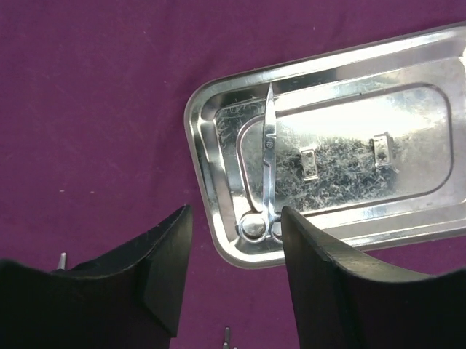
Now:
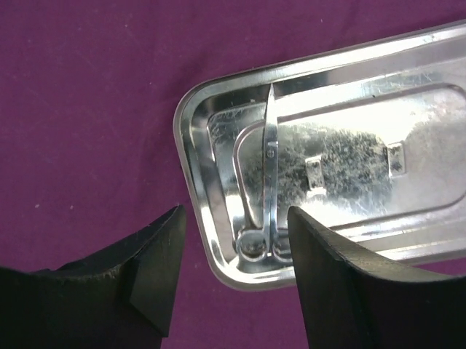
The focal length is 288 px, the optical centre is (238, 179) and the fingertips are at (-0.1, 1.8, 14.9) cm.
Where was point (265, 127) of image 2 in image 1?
[265, 121]
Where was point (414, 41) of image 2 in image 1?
[396, 45]
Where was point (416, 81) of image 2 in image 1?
[398, 80]
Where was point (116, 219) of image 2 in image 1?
[132, 203]
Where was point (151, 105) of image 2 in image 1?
[164, 101]
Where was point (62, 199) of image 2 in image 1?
[85, 185]
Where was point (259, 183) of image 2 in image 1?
[259, 171]
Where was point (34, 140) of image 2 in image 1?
[61, 132]
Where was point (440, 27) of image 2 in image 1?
[418, 33]
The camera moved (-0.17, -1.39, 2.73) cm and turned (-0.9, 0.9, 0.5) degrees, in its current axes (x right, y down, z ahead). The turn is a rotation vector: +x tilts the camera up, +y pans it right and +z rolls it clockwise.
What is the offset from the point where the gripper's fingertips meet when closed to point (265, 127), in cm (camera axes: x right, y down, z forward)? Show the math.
In image 1: (265, 121)
Lens distortion: small
Corrected for the turn = (265, 121) rotated by (0.9, -0.9, -0.5) degrees = (260, 116)
Shift in y = 116 - 127 = -11 px
Pixels from centre = 116 - 179 = -63 px
Depth = (focal length · move down - pixels from centre · move ahead) / shift = (288 · (-1.39) - (-63) · 2.73) / (-11) = (-400.32 - (-171.99)) / (-11) = -228.33 / (-11) = 20.8 cm
Right of the camera = (x - centre x) · depth / focal length = (265 - 238) · 20.8 / 288 = 2.0 cm
Down from the camera = (y - centre y) · depth / focal length = (127 - 179) · 20.8 / 288 = -3.8 cm
Offset = (right, down, depth) - fingertips = (2.0, -3.8, 20.8) - (-0.1, 1.8, 14.9) = (2.1, -5.6, 5.9) cm
Would closing now pinch that exact spot? no
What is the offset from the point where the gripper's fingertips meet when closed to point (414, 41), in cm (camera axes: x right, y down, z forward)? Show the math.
In image 1: (396, 45)
Lens distortion: small
Corrected for the turn = (396, 45) rotated by (0.9, -0.9, -0.5) degrees = (390, 39)
Shift in x = 390 - 414 = -24 px
Pixels from centre = 390 - 238 = 152 px
Depth = (focal length · move right - pixels from centre · move ahead) / shift = (288 · (-0.17) - 152 · 2.73) / (-24) = (-48.96 - 414.96) / (-24) = -463.92 / (-24) = 19.3 cm
Right of the camera ≈ 12.0 cm
Down from the camera ≈ -9.4 cm
Offset = (right, down, depth) - fingertips = (12.0, -9.4, 19.3) - (-0.1, 1.8, 14.9) = (12.1, -11.2, 4.4) cm
Would closing now pinch that exact spot? no
